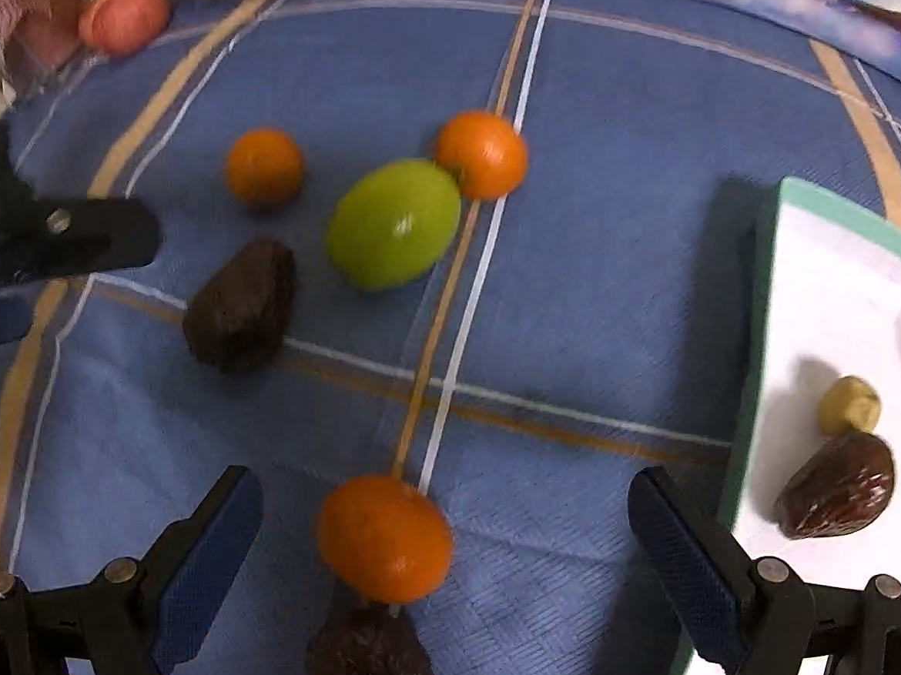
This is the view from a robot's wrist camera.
### Which way in the image should the dark brown fruit at pixel column 236, row 320 be dragged so it ends up nearer the smooth green oval mango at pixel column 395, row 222, right or left?
right

### A speaker who always confuses left and right asks for 'the right one' of the smooth green oval mango and the dark brown fruit at pixel column 236, row 320 in this picture. Which do they actually want, the smooth green oval mango or the dark brown fruit at pixel column 236, row 320?
the dark brown fruit

### Could the gripper sweep through the whole left half of the photo and hit the part of the white green-rimmed tray at pixel column 839, row 316?
no

